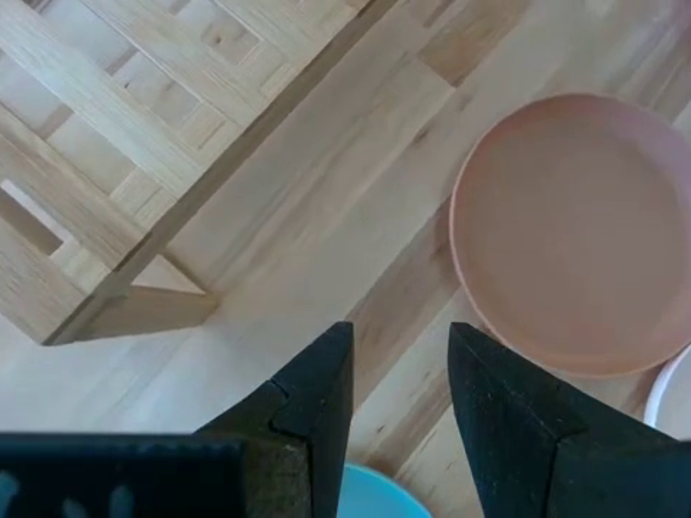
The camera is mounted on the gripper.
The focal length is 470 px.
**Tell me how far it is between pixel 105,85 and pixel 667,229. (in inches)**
roughly 13.7 inches

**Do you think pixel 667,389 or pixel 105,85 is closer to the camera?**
Pixel 105,85, it seems.

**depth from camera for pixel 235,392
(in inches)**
Roughly 11.6 inches.

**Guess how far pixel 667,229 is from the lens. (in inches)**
Close to 12.5 inches.

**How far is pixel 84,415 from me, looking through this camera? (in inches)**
About 11.5 inches from the camera.

